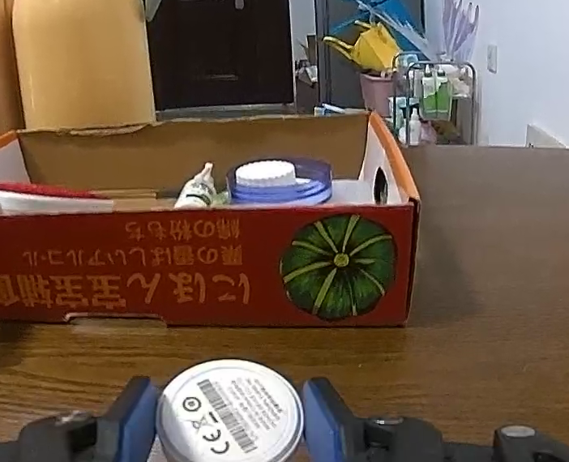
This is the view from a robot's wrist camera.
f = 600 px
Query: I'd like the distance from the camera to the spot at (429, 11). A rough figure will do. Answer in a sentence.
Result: The depth is 2.7 m.
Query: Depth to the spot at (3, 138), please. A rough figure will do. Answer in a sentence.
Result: I'd say 0.5 m.
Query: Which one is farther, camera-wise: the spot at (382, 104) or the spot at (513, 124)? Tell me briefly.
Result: Looks like the spot at (382, 104).
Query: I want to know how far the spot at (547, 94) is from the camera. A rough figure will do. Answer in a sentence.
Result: It's about 1.4 m away.
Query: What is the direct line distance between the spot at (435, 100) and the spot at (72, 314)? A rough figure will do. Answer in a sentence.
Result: I'd say 1.8 m.
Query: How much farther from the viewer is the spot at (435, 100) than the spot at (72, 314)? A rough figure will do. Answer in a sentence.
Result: Depth difference is 1.6 m.
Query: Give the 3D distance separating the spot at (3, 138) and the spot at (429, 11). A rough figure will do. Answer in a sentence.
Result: They're about 2.6 m apart.
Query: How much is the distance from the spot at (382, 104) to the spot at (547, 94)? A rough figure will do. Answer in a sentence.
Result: The distance is about 1.3 m.
